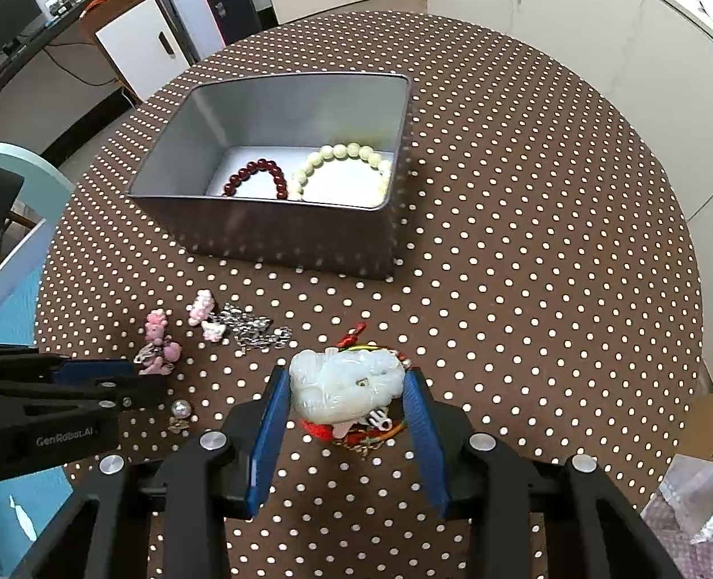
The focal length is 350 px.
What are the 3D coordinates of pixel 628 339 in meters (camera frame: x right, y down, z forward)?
(0.157, 0.028, 0.156)

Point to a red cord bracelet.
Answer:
[347, 433]

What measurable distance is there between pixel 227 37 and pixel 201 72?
1.270 meters

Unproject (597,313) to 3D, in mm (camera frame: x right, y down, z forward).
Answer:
(135, 14, 164)

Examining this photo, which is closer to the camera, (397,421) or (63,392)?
(63,392)

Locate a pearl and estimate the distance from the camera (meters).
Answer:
(181, 408), 0.165 meters

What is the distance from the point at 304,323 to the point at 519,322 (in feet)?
0.369

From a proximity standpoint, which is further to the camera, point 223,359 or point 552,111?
point 552,111

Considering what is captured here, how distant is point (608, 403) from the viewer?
5.74 inches

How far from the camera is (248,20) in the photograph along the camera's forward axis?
1135mm

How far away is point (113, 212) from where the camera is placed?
9.23 inches

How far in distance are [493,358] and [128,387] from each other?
176 mm

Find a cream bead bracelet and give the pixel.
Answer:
(347, 169)

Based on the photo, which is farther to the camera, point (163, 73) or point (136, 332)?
point (163, 73)

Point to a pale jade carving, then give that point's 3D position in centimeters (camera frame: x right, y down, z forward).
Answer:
(341, 387), at (-0.5, 3.3, 11.4)

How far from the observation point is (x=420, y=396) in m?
0.097

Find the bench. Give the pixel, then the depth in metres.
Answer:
(545, 260), 0.179 metres

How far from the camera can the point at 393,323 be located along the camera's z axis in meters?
0.176

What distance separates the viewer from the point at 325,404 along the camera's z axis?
0.369ft

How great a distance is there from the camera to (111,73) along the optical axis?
123.6 centimetres

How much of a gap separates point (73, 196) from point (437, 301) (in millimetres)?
343

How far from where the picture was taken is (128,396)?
12.9cm

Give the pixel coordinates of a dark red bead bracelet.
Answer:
[262,175]
